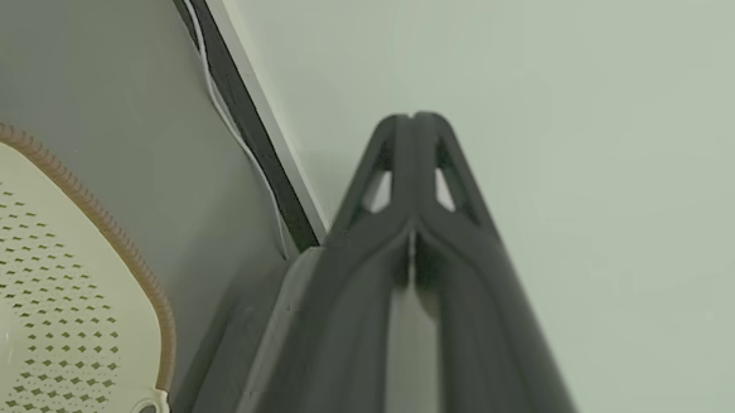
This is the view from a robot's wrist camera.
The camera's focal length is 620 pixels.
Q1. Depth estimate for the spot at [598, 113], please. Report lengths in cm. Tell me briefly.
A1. 67.5 centimeters or so.

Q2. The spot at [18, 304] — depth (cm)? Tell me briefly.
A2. 48.3 centimeters, roughly.

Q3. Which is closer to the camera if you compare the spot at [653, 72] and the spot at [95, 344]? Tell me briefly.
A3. The spot at [95, 344].

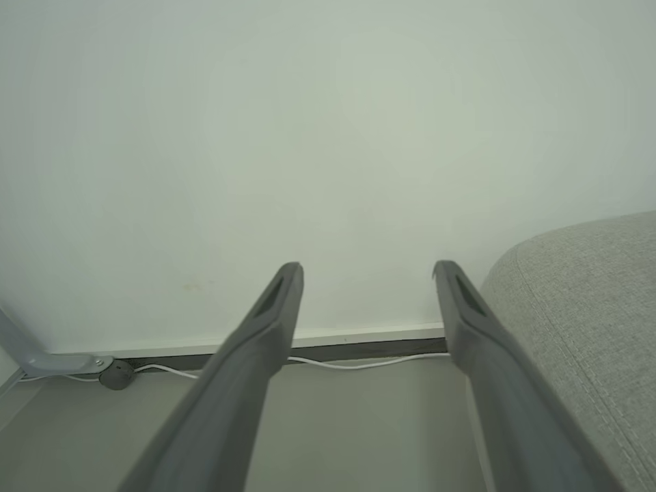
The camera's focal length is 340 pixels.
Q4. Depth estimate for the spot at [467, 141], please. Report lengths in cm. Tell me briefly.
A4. 38.7 centimeters or so.

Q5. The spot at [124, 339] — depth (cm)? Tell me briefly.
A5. 63.9 centimeters, roughly.

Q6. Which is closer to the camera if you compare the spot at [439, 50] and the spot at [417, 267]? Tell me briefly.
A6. The spot at [439, 50].

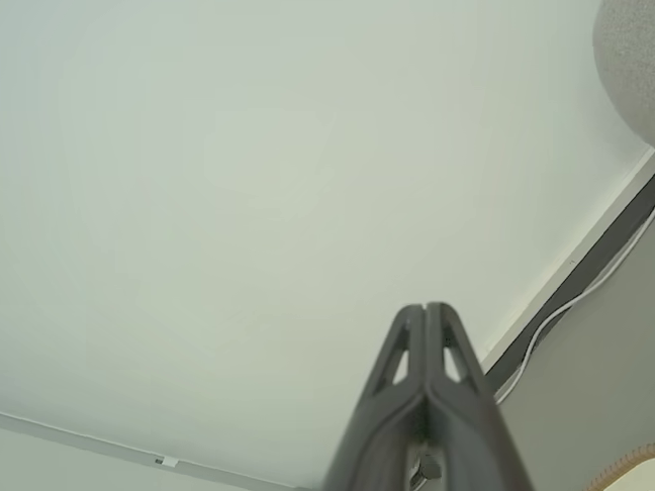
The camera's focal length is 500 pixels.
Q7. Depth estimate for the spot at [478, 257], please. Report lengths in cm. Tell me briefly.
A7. 67.3 centimeters or so.

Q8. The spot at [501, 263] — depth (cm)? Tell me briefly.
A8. 67.7 centimeters, roughly.

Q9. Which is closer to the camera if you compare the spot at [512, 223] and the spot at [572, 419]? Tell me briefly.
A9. The spot at [572, 419].

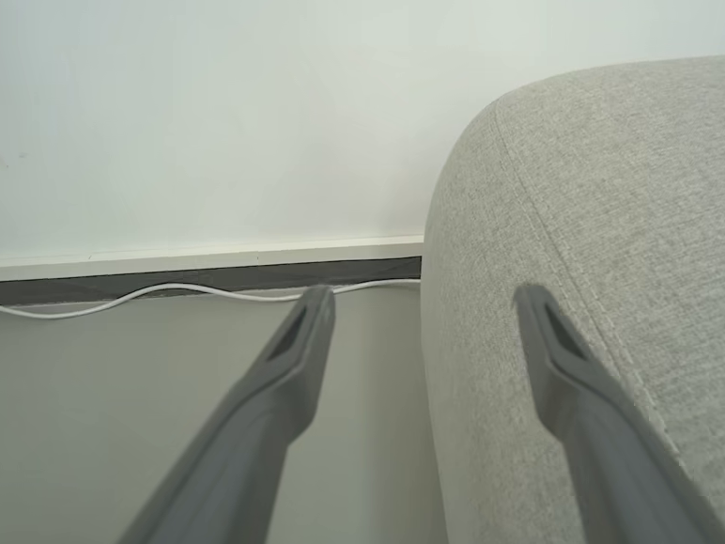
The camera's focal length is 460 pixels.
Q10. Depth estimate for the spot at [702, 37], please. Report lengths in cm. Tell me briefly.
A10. 36.5 centimeters or so.

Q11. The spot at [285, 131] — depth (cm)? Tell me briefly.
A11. 43.8 centimeters, roughly.

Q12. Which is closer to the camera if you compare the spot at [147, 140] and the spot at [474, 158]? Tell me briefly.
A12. The spot at [474, 158].

